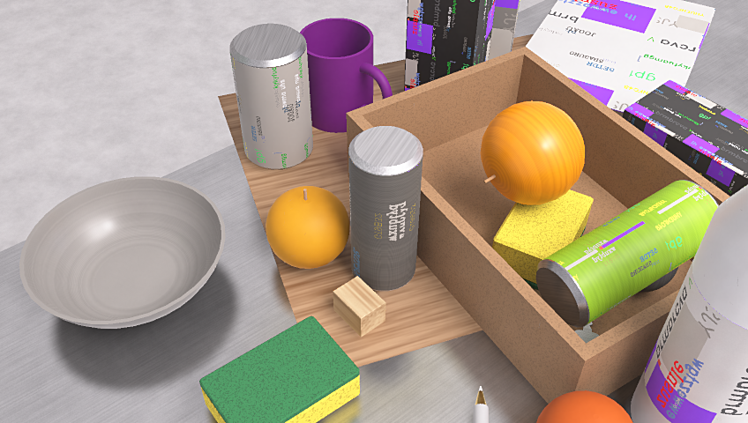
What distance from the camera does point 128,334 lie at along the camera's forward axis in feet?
1.955

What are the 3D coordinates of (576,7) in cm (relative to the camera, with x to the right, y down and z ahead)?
(23.6, -23.8, 90.0)

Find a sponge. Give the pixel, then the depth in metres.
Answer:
(284, 379), 0.531 metres

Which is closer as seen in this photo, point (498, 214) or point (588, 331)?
point (588, 331)

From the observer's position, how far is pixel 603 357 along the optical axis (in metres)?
0.504

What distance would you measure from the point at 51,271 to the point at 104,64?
5.327ft

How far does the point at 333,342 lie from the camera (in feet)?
1.813

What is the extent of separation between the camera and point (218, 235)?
0.621 metres

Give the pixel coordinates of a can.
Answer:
(273, 94)

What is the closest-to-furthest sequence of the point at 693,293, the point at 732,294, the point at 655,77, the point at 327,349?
the point at 732,294 < the point at 693,293 < the point at 327,349 < the point at 655,77

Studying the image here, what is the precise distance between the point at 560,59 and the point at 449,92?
0.179 metres

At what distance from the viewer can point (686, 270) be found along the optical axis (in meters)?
0.640

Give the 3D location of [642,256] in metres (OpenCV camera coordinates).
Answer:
(0.182, 0.030, 0.524)

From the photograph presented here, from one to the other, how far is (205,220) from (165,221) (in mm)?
43

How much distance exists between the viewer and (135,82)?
6.701 ft

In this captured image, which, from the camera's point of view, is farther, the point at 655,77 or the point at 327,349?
the point at 655,77

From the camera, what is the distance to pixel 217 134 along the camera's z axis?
1890 mm

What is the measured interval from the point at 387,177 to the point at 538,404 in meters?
0.196

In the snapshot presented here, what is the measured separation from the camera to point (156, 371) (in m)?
0.572
